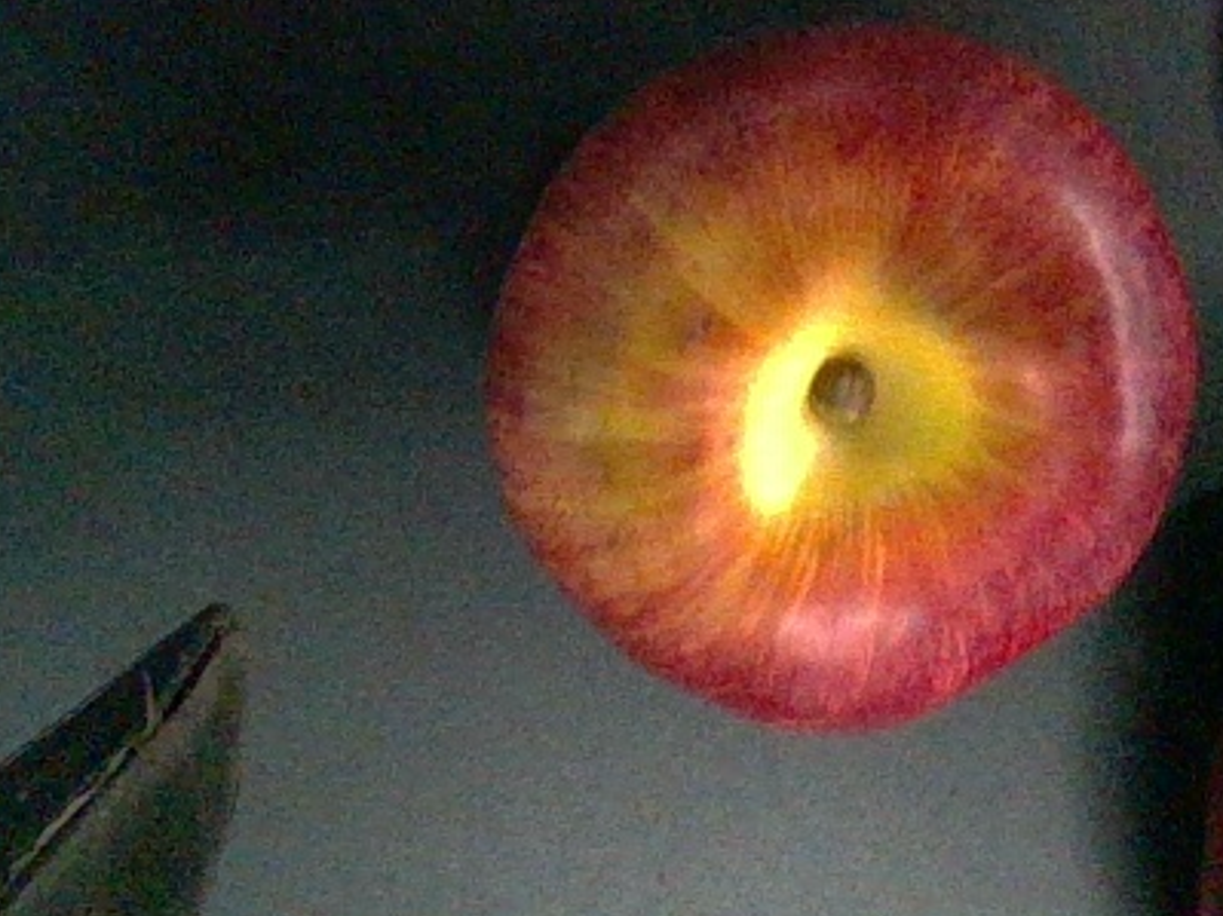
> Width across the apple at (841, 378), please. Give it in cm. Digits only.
7.2
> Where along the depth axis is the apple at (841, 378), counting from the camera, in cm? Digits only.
12.0
